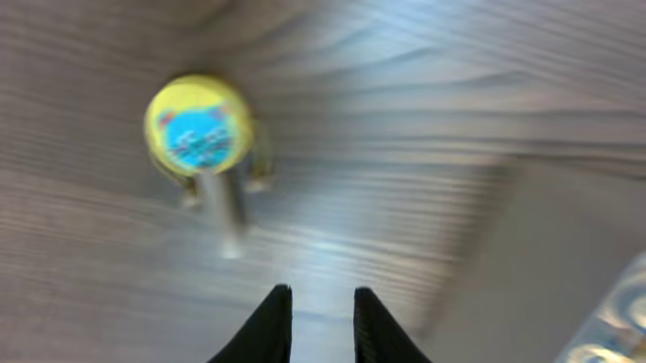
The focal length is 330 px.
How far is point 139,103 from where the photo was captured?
16.2cm

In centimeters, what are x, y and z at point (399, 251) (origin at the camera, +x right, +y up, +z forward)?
(4.8, -4.5, 21.3)

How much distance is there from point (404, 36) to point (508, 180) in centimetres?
10.5

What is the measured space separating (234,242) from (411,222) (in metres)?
0.110

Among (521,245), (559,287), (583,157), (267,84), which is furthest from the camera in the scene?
(559,287)

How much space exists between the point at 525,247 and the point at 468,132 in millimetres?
96

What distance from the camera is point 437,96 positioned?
16.7cm

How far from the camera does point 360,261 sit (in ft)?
0.704

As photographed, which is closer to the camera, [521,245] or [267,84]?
[267,84]

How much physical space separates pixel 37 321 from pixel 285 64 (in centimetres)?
24.8

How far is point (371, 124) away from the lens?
173 mm

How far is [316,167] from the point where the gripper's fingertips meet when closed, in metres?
0.097

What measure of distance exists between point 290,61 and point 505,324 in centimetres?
24.5

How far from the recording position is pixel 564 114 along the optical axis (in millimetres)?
175

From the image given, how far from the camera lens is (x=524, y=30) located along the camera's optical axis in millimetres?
155

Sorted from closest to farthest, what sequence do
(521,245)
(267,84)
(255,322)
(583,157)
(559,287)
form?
(255,322), (267,84), (583,157), (521,245), (559,287)

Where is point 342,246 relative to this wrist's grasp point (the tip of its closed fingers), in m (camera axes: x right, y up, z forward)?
(0.012, -0.007, 0.113)

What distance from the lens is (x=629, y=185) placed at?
0.642 feet

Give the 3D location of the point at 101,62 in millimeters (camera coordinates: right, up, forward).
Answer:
(-105, 57, 152)

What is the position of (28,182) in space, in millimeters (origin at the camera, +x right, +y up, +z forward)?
(-163, 0, 179)

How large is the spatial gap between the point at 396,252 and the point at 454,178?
60mm

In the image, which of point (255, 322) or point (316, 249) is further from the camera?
point (316, 249)

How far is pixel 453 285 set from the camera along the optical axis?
228 millimetres

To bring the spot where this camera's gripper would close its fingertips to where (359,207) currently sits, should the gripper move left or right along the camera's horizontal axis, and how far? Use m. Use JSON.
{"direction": "right", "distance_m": 0.022}

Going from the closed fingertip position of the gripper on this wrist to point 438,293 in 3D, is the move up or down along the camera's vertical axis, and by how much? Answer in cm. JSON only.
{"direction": "down", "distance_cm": 4.5}

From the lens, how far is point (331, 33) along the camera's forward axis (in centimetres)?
15.2
